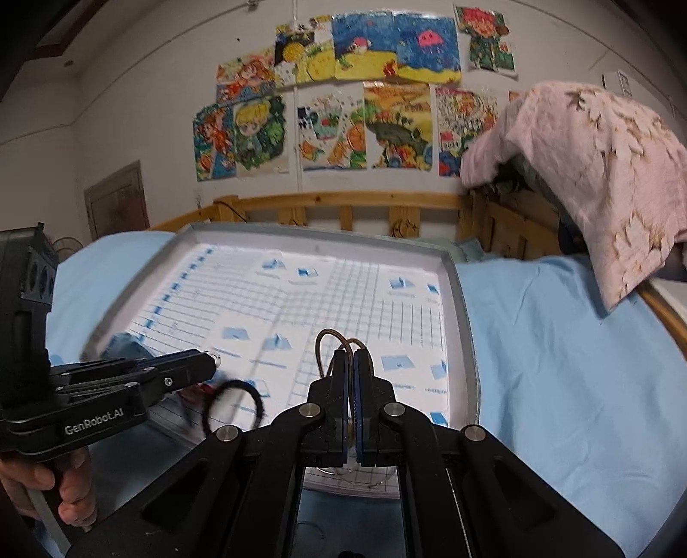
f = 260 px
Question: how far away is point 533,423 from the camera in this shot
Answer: About 12.5 cm

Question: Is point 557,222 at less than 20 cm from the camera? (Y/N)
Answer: N

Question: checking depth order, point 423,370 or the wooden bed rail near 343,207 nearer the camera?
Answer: Point 423,370

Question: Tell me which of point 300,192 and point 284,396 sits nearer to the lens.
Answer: Point 284,396

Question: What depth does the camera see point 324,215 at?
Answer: About 102.9 cm

